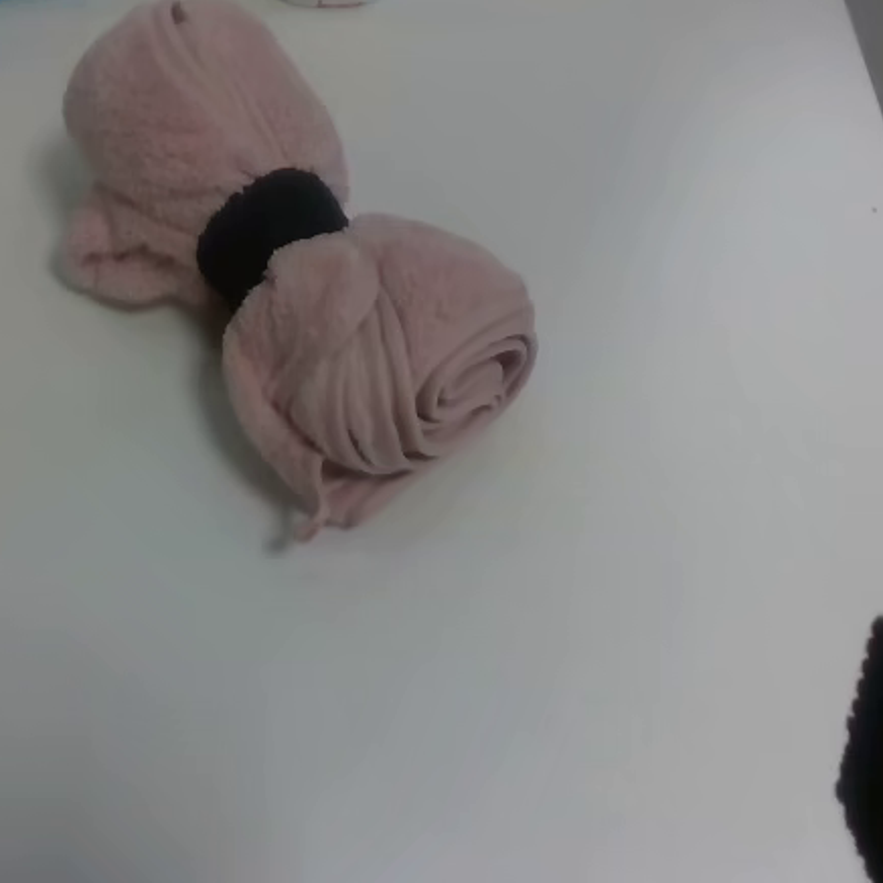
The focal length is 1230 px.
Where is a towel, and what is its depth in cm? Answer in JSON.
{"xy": [377, 341], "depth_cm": 37.2}
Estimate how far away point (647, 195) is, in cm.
50.2
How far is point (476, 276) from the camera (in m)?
0.387
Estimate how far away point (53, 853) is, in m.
0.349
